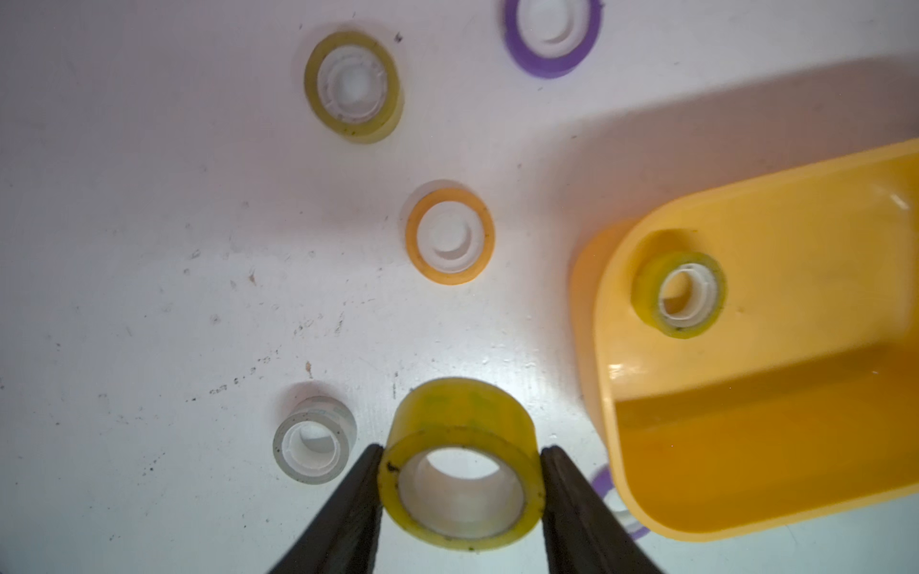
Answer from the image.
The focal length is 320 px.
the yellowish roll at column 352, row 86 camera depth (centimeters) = 18.3
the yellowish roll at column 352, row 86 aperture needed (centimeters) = 4.8
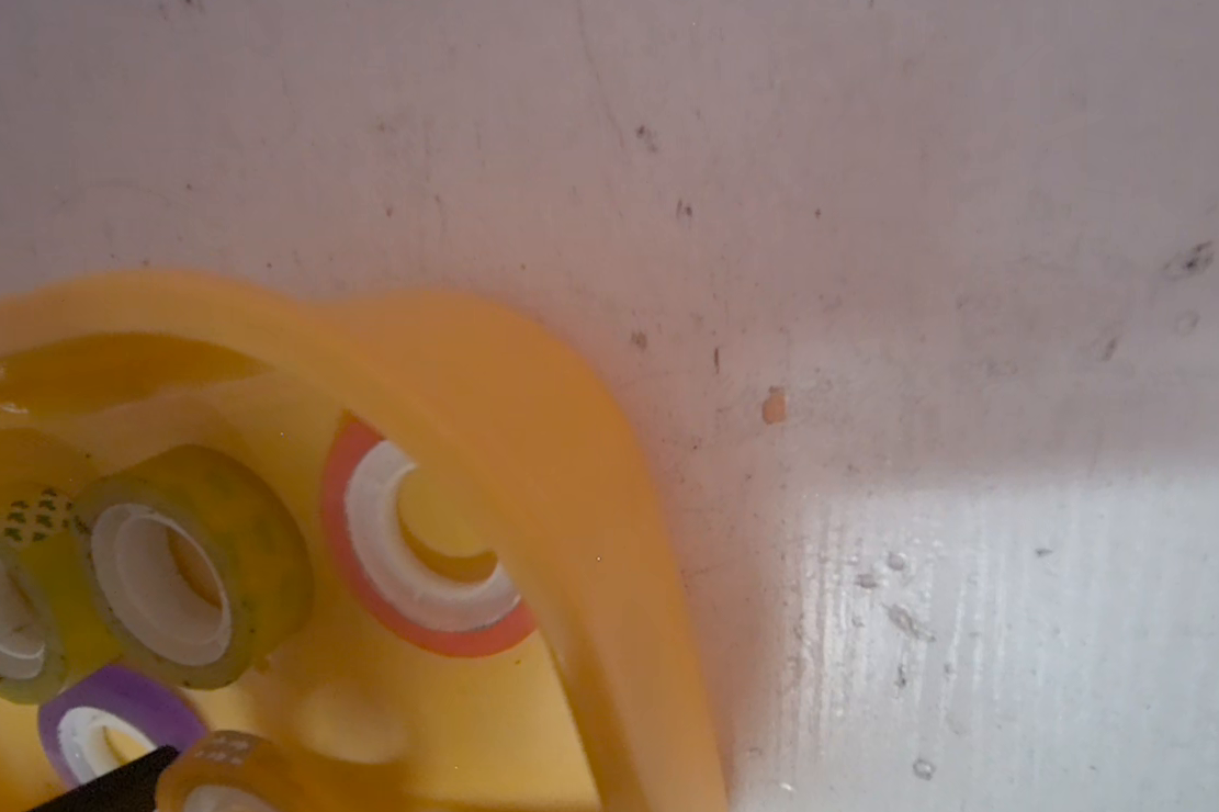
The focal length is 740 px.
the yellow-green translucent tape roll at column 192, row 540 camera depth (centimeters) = 15.2
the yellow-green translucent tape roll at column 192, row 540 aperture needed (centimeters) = 4.7
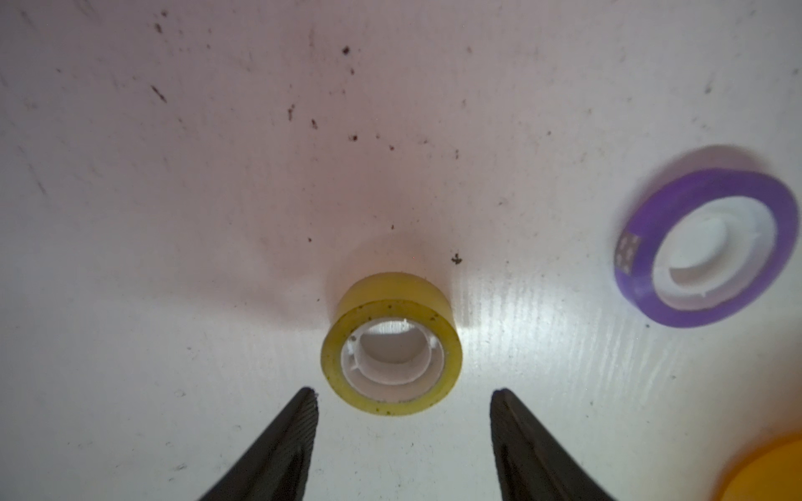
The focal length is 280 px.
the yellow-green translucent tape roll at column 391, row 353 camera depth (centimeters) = 11.8
